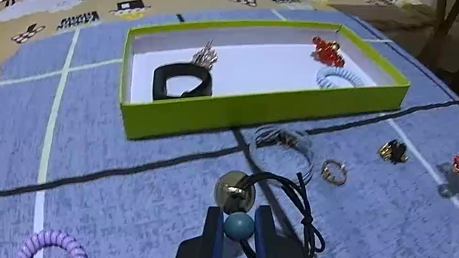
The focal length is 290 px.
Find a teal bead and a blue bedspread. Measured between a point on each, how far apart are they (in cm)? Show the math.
Teal bead: at (237, 225), depth ≈ 11.2 cm
Blue bedspread: at (390, 227), depth ≈ 17.8 cm
Difference in the image plane ≈ 11.0 cm
Depth difference = 17.8 - 11.2 = 6.6 cm
Straight-line distance = √(difference in the image plane² + depth difference²) = √(11.0² + 6.6²) = 12.8 cm
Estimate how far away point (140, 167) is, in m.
0.200
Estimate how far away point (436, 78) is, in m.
0.356
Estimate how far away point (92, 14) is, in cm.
58.9
